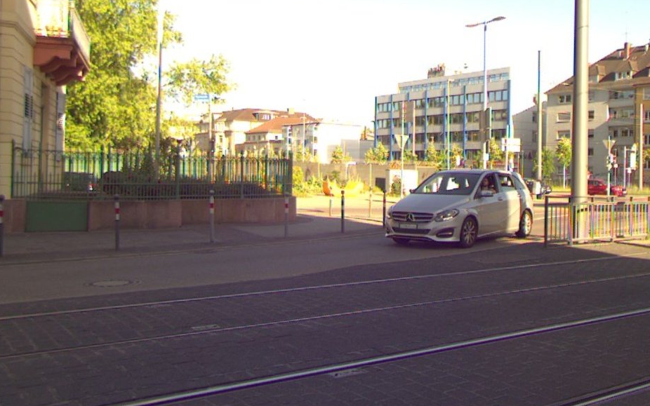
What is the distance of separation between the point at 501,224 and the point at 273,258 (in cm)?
642

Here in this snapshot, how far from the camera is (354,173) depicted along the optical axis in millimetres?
54835

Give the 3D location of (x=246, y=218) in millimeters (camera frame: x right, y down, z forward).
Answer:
(-2028, 368, 17925)

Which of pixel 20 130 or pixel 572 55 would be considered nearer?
pixel 572 55

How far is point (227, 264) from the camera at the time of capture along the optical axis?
34.2 ft

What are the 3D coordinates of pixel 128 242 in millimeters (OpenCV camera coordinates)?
(-3680, 697, 13029)

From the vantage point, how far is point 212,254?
37.9ft

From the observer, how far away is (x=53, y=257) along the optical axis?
11185mm

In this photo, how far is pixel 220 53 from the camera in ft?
197

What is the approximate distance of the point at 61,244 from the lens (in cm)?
1245

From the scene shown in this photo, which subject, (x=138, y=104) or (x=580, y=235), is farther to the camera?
(x=138, y=104)

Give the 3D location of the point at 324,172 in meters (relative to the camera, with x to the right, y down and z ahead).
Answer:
(-0.02, -2.29, 53.86)

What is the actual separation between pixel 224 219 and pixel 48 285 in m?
8.96

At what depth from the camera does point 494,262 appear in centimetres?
1046

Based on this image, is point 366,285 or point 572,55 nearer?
point 366,285

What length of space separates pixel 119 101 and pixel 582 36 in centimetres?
4815

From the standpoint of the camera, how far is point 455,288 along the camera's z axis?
8274 millimetres

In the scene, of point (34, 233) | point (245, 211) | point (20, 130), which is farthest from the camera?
point (245, 211)

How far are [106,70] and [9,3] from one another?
42.1 m

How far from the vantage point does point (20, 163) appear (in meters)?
15.8

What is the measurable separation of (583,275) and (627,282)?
0.77 metres

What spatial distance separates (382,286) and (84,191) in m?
9.75

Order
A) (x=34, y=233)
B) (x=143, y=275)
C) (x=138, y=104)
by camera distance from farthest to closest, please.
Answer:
(x=138, y=104) > (x=34, y=233) > (x=143, y=275)
